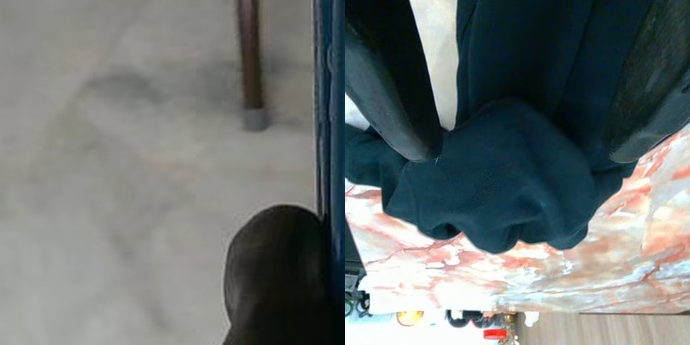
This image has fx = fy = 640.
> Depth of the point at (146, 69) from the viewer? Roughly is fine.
About 0.68 metres
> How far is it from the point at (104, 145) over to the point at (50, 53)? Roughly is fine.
About 0.12 metres
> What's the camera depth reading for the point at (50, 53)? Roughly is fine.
About 0.73 metres
